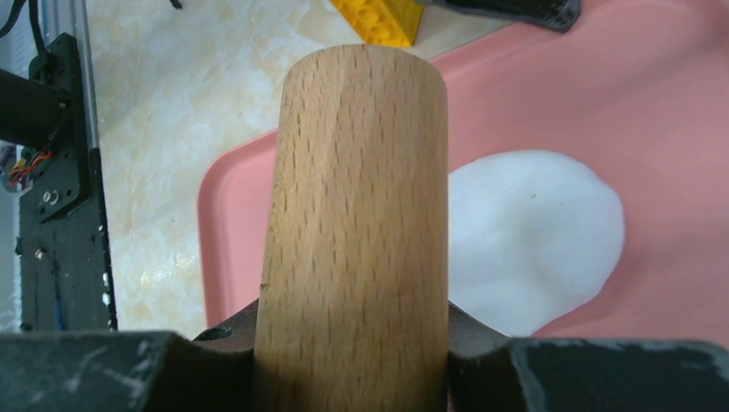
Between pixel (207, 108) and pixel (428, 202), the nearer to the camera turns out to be pixel (428, 202).
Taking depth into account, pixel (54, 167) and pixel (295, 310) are 41.8 cm apart.
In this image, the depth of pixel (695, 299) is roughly 15.3 cm.
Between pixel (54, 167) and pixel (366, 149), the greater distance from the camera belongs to pixel (54, 167).
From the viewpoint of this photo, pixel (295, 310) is 6.1 cm away.
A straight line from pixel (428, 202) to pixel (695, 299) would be 15.4 cm long.
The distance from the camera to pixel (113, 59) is 37.4 cm.
